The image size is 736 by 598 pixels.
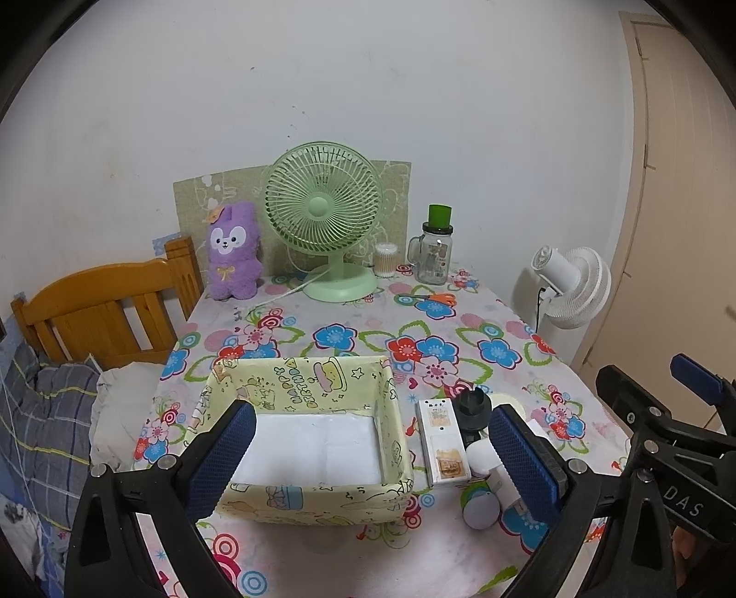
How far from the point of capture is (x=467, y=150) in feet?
2.067

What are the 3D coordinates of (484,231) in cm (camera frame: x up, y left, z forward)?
(27.4, -34.5, 77.9)

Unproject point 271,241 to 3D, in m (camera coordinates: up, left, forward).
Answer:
(0.200, 0.248, 0.656)

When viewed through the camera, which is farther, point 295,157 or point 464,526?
point 295,157

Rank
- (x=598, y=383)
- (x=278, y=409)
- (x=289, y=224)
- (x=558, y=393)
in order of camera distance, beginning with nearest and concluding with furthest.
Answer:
1. (x=598, y=383)
2. (x=278, y=409)
3. (x=558, y=393)
4. (x=289, y=224)

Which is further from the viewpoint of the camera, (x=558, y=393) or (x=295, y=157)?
(x=295, y=157)

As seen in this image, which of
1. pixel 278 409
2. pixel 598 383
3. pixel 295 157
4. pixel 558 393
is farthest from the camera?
pixel 295 157

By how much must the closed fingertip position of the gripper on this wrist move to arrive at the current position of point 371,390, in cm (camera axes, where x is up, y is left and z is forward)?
(-4.4, -0.1, 18.8)

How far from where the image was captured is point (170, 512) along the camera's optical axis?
0.043 metres

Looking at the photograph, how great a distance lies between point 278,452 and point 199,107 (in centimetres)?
71.8

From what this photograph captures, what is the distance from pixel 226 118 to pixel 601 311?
5.328 ft

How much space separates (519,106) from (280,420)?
95.9 cm

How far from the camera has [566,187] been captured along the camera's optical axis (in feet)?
2.431

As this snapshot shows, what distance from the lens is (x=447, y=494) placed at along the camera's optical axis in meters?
0.257

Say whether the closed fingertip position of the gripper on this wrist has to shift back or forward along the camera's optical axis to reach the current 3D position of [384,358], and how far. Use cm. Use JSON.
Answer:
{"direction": "forward", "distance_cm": 17.0}

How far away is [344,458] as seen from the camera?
290 mm

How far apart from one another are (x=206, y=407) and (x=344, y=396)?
0.156m

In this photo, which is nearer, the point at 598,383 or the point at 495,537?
the point at 598,383

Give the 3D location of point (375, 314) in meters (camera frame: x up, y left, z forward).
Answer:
(0.013, -0.009, 0.554)

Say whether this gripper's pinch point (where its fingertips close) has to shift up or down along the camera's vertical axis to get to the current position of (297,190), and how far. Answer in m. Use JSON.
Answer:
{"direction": "up", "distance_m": 0.256}

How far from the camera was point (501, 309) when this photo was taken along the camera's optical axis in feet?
1.908

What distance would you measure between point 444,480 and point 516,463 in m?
0.213

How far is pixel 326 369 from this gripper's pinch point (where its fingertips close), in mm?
178

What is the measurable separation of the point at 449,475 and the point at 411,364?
20.3 centimetres

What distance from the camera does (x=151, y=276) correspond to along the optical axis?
0.566m

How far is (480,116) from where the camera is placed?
57.5 centimetres

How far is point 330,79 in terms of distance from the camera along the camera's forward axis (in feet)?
1.530
